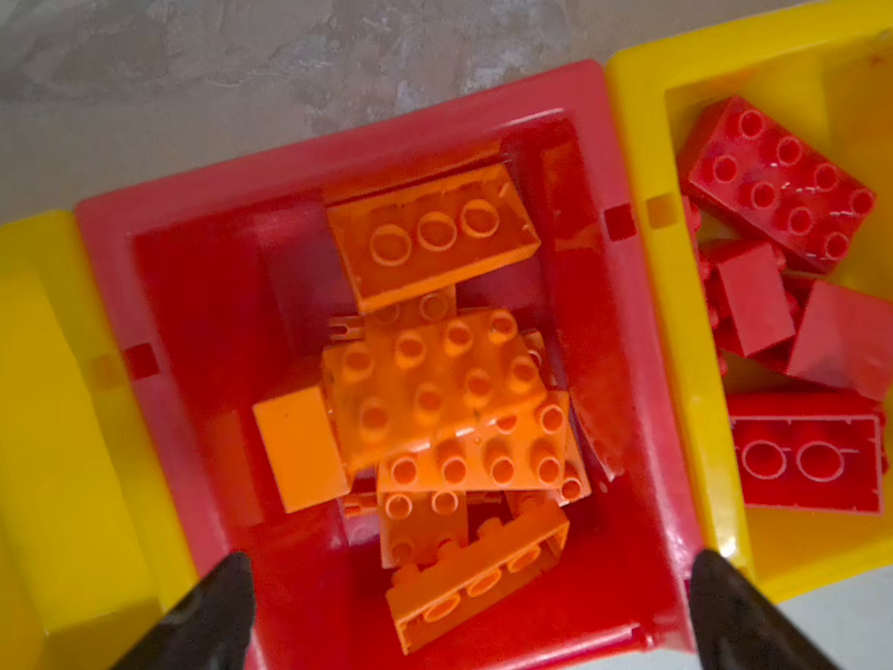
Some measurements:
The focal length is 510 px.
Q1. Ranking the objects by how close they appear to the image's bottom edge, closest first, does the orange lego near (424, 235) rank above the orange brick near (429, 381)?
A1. no

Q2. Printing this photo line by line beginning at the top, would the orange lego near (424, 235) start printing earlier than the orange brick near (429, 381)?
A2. yes

